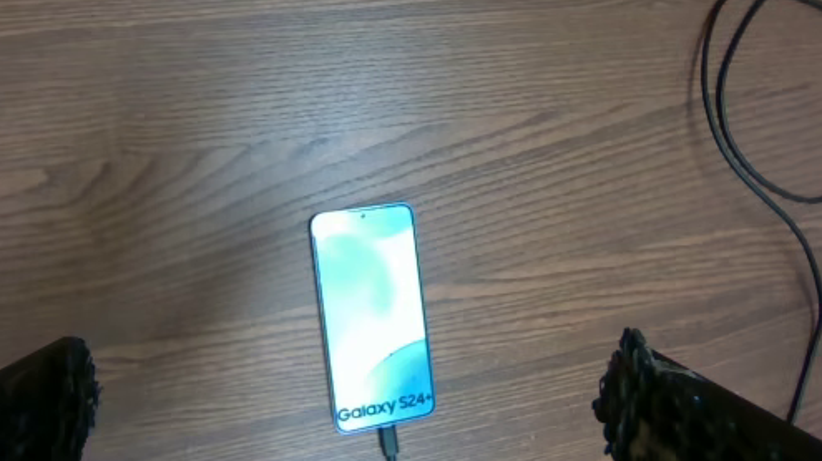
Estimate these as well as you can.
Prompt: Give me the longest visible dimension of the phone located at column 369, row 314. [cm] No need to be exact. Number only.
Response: 16

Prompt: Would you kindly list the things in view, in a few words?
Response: Phone, black cables, wooden surface, two black gripper fingers

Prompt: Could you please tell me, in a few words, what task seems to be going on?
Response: Possibly plugging in or unplugging a phone

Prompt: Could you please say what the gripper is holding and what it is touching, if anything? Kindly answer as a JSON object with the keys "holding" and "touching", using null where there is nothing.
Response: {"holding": null, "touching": null}

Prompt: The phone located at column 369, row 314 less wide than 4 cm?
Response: No

